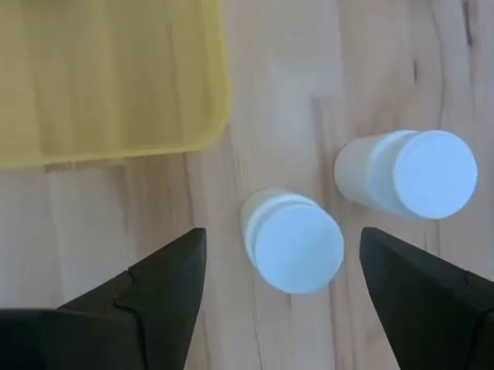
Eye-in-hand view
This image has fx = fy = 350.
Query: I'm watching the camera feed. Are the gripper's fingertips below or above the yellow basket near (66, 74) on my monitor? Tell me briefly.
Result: The gripper's fingertips appear below the yellow basket near (66, 74) in the 2D image.
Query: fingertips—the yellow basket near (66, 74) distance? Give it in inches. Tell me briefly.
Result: The gap is 6.3in.
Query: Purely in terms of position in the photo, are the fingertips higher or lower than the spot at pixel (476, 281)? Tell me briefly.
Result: The fingertips are higher in the photo.
